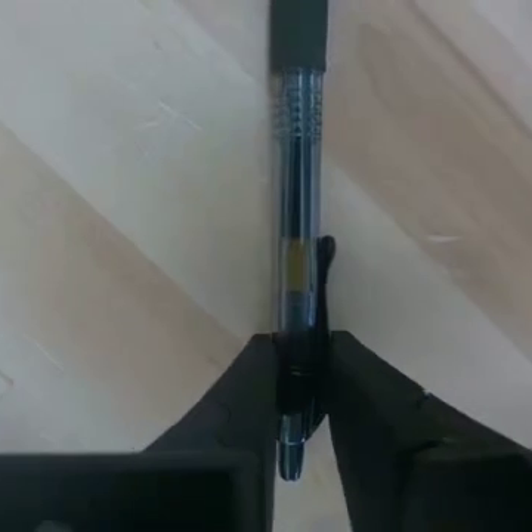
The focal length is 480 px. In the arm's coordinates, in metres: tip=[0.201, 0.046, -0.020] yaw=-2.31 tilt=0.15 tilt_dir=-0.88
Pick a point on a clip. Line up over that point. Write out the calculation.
Clip: at (325, 265)
Spot straight below the gripper: (301, 349)
Gap right in the picture ≈ 0.004 m
Gap up in the picture ≈ 0.020 m
Picture right, in the arm's axes = (cos(yaw), sin(yaw)) = (cos(-2.31), sin(-2.31)) = (-0.674, -0.739)
Picture up, in the arm's axes = (-sin(yaw), cos(yaw)) = (0.739, -0.674)
Move = gap right × picture right + gap up × picture up = 0.004 × (-0.674, -0.739) + 0.020 × (0.739, -0.674) = (0.012, -0.016) m
Target = tip + move = (0.201, 0.046) + (0.012, -0.016) = (0.213, 0.030) m
Distance to move = √(0.012² + (-0.016)²) = 0.02000 m
Lined up before the move (within 0.02 m)? 0.02000 ≥ 0.02, so no
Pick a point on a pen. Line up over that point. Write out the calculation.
Pen: at (294, 222)
Spot straight below the gripper: (301, 349)
Gap right in the picture ≈ -0.002 m
Gap up in the picture ≈ 0.029 m
Picture right, in the arm's axes = (cos(yaw), sin(yaw)) = (cos(-2.31), sin(-2.31)) = (-0.674, -0.739)
Picture up, in the arm's axes = (-sin(yaw), cos(yaw)) = (0.739, -0.674)
Move = gap right × picture right + gap up × picture up = -0.002 × (-0.674, -0.739) + 0.029 × (0.739, -0.674) = (0.023, -0.018) m
Target = tip + move = (0.201, 0.046) + (0.023, -0.018) = (0.224, 0.028) m
Distance to move = √(0.023² + (-0.018)²) = 0.029 m
Lined up before the move (within 0.02 m)? 0.029 ≥ 0.02, so no
